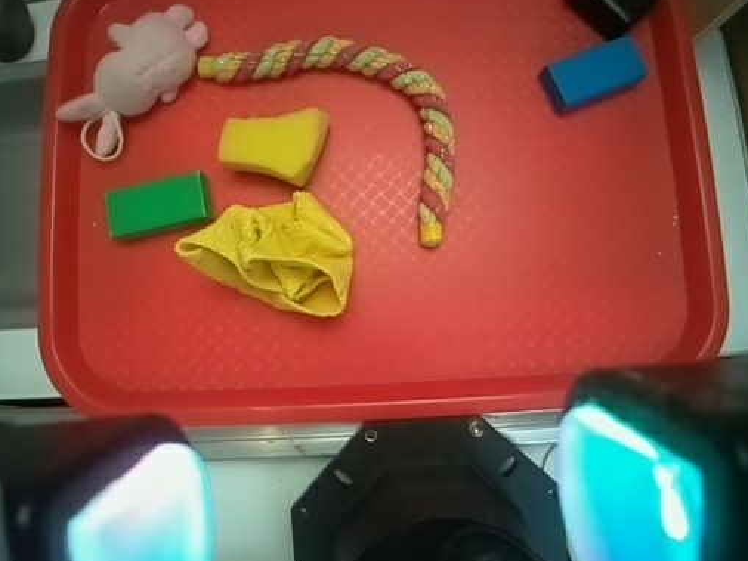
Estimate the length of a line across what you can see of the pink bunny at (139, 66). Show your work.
Real size ≈ 8.6 cm
Edges: (101, 122), (182, 4)
Size in the image = √((182 − 101)² + (122 − 4)²) = 143 px
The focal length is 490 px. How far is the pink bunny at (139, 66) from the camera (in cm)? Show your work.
Distance = focal length × real size ÷ size in the image = 490 × 8.6 ÷ 143 = 29.5 cm
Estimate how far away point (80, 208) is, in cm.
29.3
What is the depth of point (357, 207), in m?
0.297
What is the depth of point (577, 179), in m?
0.302
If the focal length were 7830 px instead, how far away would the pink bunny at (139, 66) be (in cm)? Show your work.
Distance = focal length × real size ÷ size in the image = 7830 × 8.6 ÷ 143 = 470.9 cm
